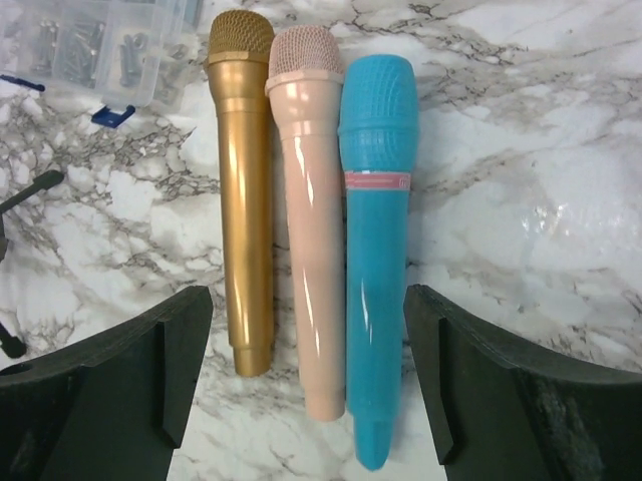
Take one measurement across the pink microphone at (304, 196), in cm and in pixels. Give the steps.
True size ≈ 22.5 cm
Edges: (304, 26), (306, 407)
Apparent size = √((306 - 304)² + (407 - 26)²) = 381 px
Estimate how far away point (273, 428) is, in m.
0.285
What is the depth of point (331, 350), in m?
0.232
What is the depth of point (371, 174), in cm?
20.7
